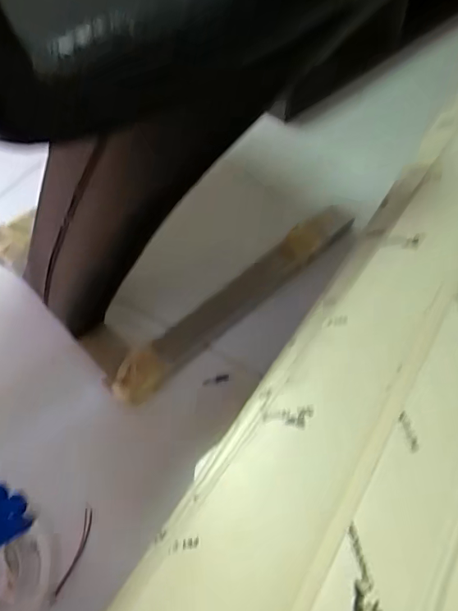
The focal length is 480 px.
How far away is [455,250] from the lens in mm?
575

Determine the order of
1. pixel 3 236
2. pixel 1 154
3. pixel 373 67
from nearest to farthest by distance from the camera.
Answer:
pixel 3 236 < pixel 1 154 < pixel 373 67

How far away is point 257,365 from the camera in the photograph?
2.162 feet

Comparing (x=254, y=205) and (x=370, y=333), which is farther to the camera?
(x=254, y=205)

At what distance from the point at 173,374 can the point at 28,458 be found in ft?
0.710

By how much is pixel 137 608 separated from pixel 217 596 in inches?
2.56

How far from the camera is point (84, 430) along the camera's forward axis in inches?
24.94

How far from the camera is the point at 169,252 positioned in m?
1.113

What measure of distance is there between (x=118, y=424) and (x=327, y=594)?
1.243ft

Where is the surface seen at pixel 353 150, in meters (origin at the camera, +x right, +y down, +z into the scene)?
(0.266, -0.331, 1.018)

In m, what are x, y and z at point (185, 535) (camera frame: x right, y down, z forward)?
(-0.037, 0.197, 0.407)

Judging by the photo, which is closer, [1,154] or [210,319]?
[210,319]

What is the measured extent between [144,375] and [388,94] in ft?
2.640

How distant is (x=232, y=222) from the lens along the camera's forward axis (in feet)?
3.503

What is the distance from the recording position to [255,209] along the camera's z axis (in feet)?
3.412

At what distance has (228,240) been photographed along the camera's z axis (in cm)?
109.8

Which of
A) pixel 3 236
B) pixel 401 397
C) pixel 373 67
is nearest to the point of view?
pixel 401 397

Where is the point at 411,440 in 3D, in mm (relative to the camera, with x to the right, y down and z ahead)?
(141, 104, 368)

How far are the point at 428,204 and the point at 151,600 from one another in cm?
55.1

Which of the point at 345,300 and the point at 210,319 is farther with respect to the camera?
the point at 210,319

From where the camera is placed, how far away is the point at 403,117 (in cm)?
101.6

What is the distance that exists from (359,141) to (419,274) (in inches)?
22.86

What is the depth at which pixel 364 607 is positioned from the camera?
12.16 inches
